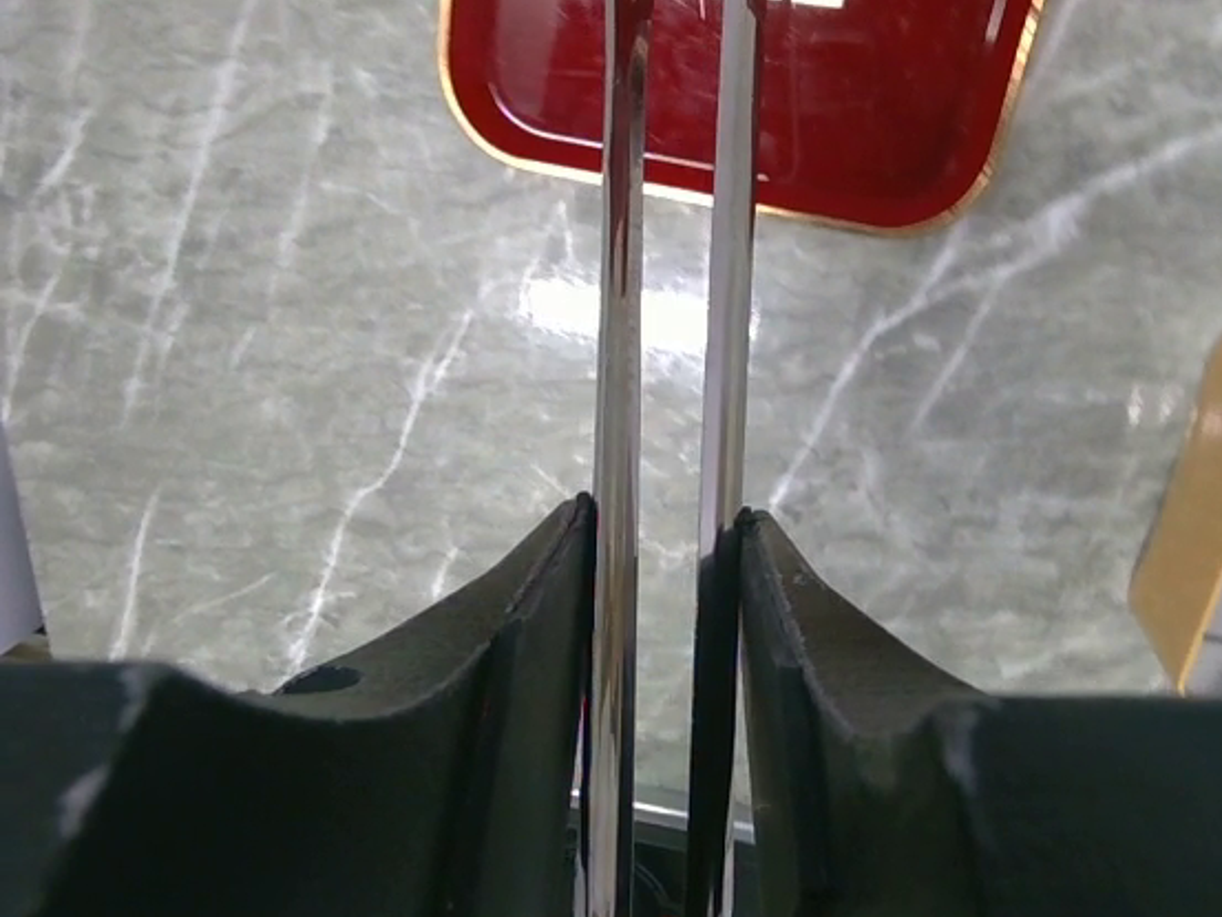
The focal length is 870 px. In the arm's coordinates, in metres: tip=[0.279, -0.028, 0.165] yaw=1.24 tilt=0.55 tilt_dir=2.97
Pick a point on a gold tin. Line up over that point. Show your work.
Gold tin: at (1205, 526)
Where the gripper would land: (737, 321)
Gap right in the picture ≈ 0.149 m
Gap up in the picture ≈ -0.052 m
Picture right, in the arm's axes = (cos(yaw), sin(yaw)) = (cos(1.24), sin(1.24)) = (0.325, 0.946)
Picture up, in the arm's axes = (-sin(yaw), cos(yaw)) = (-0.946, 0.325)
Move = gap right × picture right + gap up × picture up = 0.149 × (0.325, 0.946) + (-0.052) × (-0.946, 0.325) = (0.098, 0.124) m
Goal = tip + move = (0.279, -0.028) + (0.098, 0.124) = (0.377, 0.096) m
Length of the move = √(0.098² + 0.124²) = 0.158 m
Lined up before the move (within 0.02 m)? 0.158 ≥ 0.02, so no
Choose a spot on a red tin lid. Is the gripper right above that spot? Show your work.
Red tin lid: at (885, 85)
Where the gripper would land: (737, 321)
Gap right in the picture ≈ 0.044 m
Gap up in the picture ≈ 0.075 m
Picture right, in the arm's axes = (cos(yaw), sin(yaw)) = (cos(1.24), sin(1.24)) = (0.325, 0.946)
Picture up, in the arm's axes = (-sin(yaw), cos(yaw)) = (-0.946, 0.325)
Move = gap right × picture right + gap up × picture up = 0.044 × (0.325, 0.946) + 0.075 × (-0.946, 0.325) = (-0.057, 0.066) m
Goal = tip + move = (0.279, -0.028) + (-0.057, 0.066) = (0.222, 0.038) m
Length of the move = √((-0.057)² + 0.066²) = 0.087 m
Lined up (within 0.02 m)? 0.087 ≥ 0.02, so no
